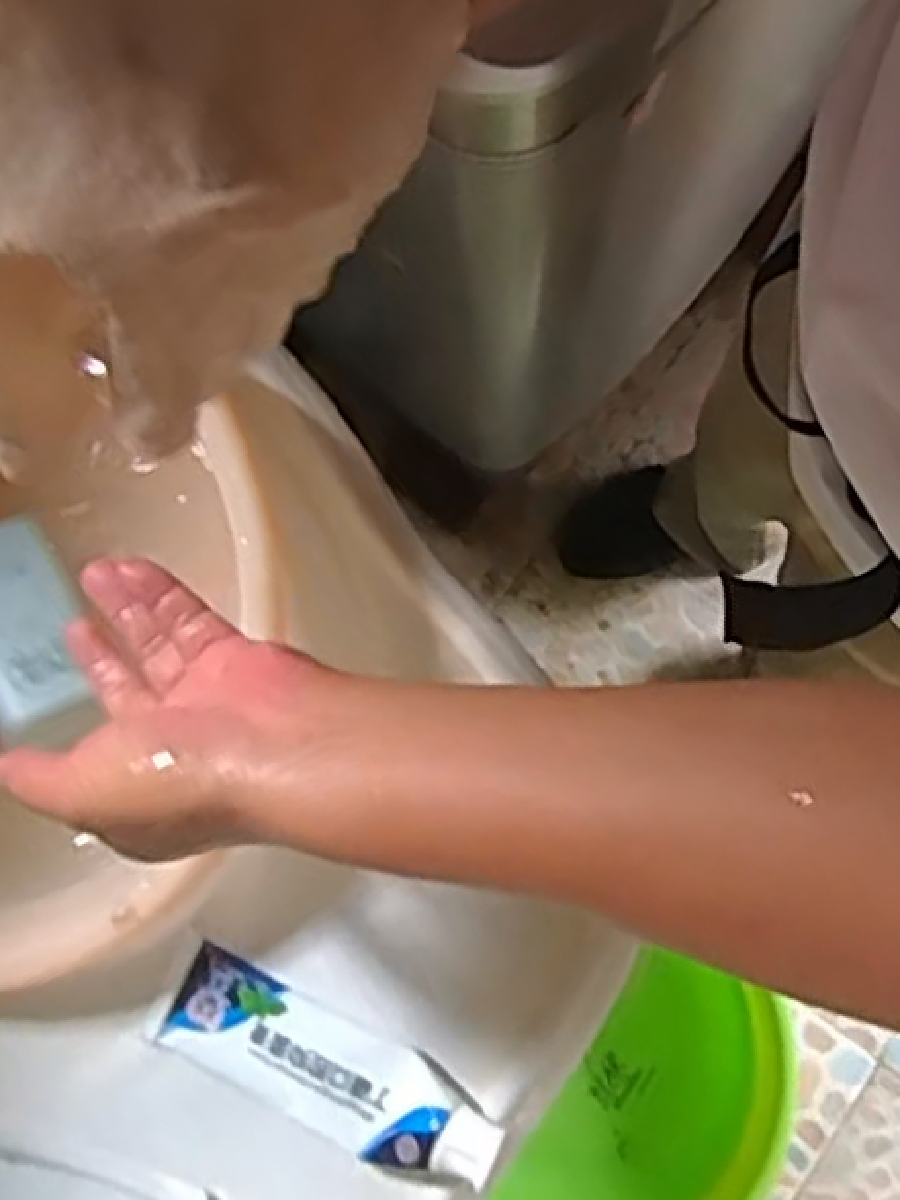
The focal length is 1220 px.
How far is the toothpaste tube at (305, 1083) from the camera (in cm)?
55.9
